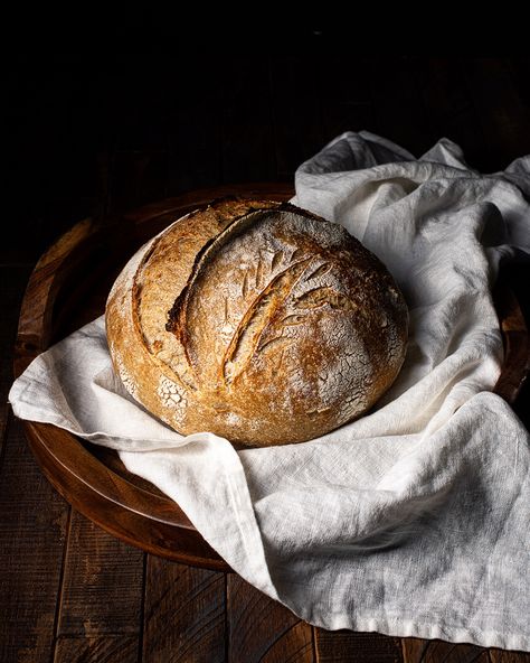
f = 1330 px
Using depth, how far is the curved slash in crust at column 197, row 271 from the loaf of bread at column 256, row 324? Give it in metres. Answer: 0.060m.
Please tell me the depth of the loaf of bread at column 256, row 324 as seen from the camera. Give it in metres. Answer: 0.986m.
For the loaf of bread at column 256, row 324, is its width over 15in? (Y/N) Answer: N.
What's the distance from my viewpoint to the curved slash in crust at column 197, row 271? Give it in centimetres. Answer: 99.3cm.
